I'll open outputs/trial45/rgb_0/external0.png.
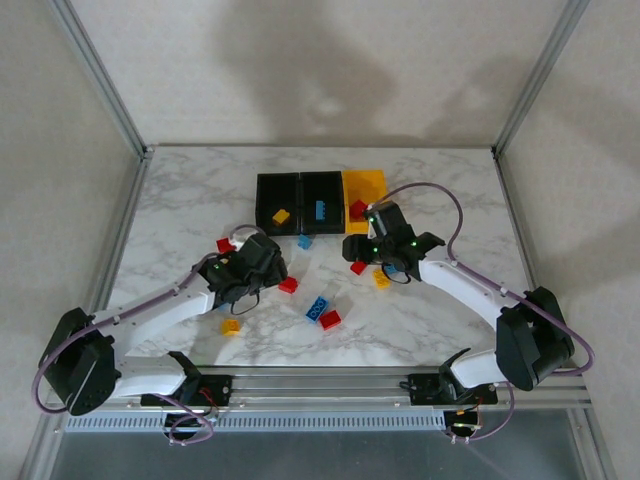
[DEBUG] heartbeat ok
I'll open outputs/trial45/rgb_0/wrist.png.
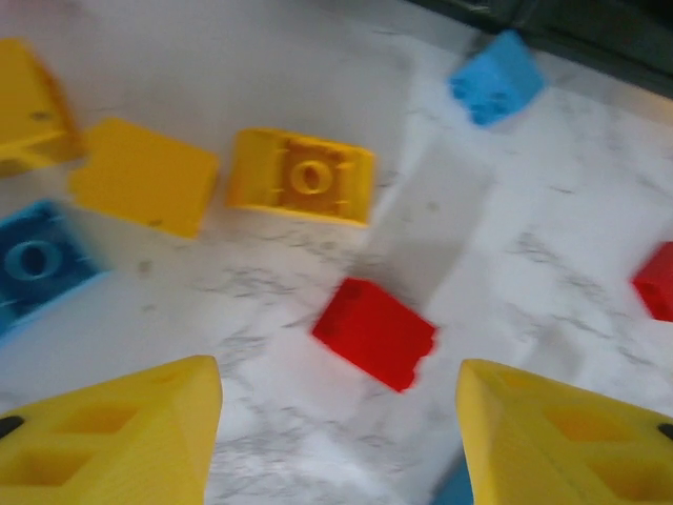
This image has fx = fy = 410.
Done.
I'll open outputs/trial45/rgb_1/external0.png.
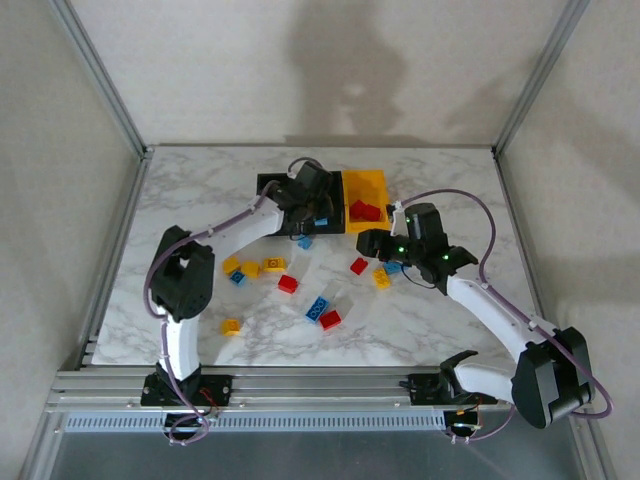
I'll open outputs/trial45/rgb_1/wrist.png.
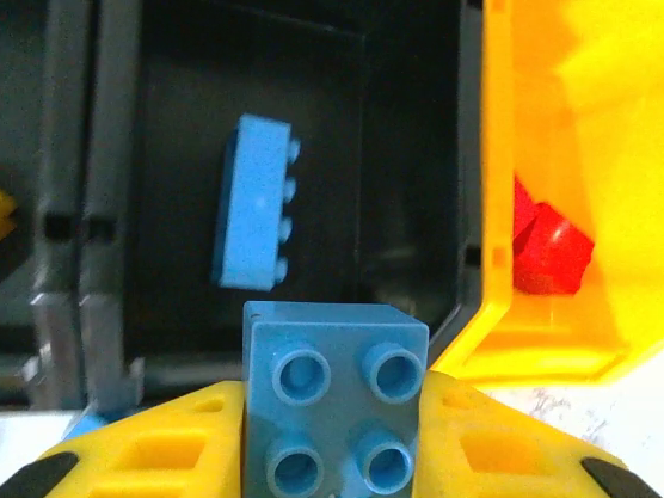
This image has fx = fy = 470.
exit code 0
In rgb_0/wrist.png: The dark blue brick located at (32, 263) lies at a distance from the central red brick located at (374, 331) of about 124 mm.
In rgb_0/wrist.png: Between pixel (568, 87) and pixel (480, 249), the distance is 109 mm.
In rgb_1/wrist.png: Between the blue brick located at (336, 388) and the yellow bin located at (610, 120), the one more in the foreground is the blue brick.
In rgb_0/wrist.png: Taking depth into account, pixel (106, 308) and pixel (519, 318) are 199 mm apart.
